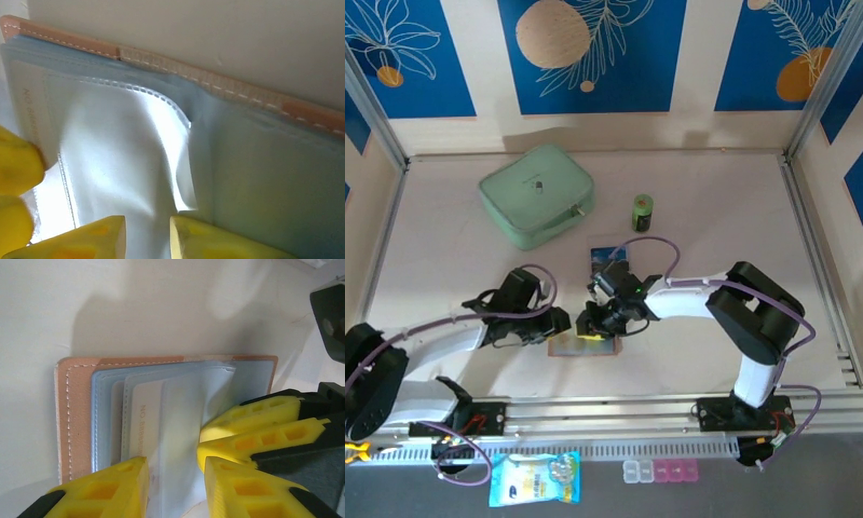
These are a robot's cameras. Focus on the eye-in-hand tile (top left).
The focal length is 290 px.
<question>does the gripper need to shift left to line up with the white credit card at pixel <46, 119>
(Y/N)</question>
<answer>Y</answer>
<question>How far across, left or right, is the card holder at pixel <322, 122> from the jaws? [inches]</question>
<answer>1.2 inches to the right</answer>
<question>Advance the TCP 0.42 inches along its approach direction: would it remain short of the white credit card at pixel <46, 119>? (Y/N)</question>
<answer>Y</answer>
